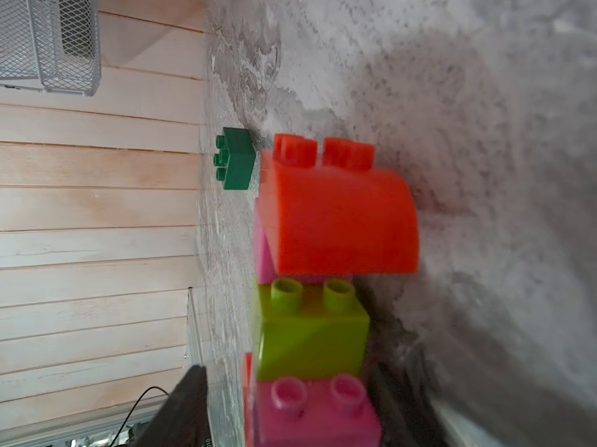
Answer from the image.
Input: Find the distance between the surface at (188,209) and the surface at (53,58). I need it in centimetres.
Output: My estimate is 28.5 centimetres.
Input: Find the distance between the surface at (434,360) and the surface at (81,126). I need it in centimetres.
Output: My estimate is 53.3 centimetres.
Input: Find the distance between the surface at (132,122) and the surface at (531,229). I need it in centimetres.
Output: My estimate is 52.7 centimetres.
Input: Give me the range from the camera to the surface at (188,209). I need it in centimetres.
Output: The depth is 56.8 centimetres.
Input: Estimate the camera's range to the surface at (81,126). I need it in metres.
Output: 0.446 metres, roughly.
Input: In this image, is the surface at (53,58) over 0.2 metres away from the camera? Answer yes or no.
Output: Yes
